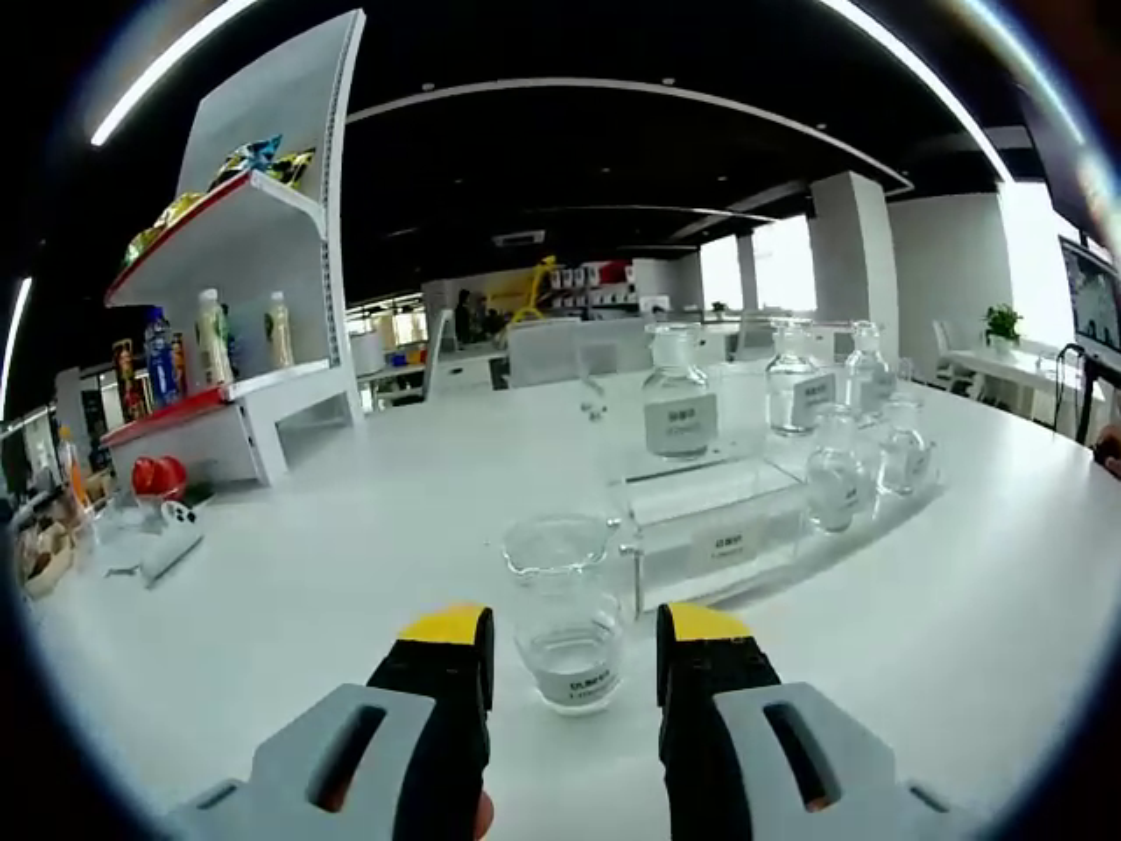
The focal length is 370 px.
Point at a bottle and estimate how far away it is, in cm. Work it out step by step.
Position in the image: (678, 410)
Endpoints: (680, 325), (680, 458)
Size in pixels = 458 − 325 = 133 px
Actual size ≈ 8.5 cm
Distance from the camera = focal length × actual size ÷ size in pixels = 370 × 8.5 ÷ 133 = 23.6 cm
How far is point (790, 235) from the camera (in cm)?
386.7
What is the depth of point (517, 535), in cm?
12.8
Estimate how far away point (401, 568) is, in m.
0.254
